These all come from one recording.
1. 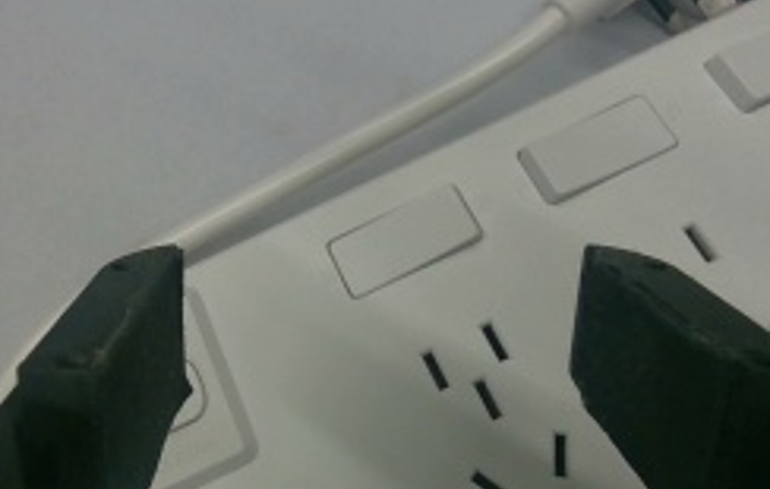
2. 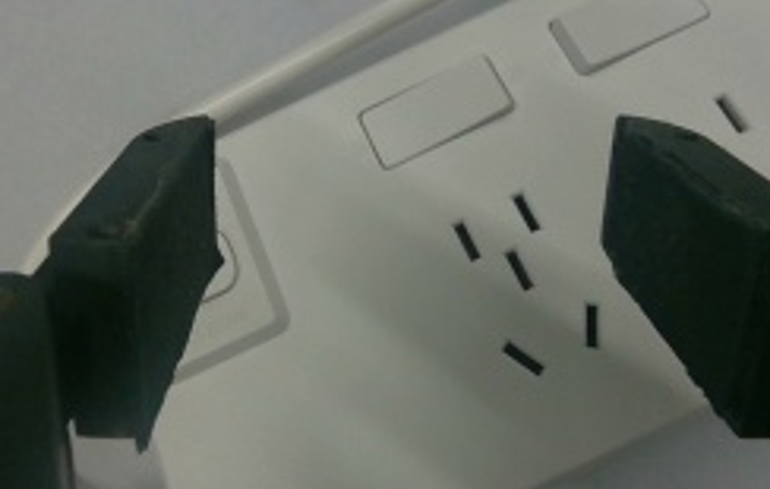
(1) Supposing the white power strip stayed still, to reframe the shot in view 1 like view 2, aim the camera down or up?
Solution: down
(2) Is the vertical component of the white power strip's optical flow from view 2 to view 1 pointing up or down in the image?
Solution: down
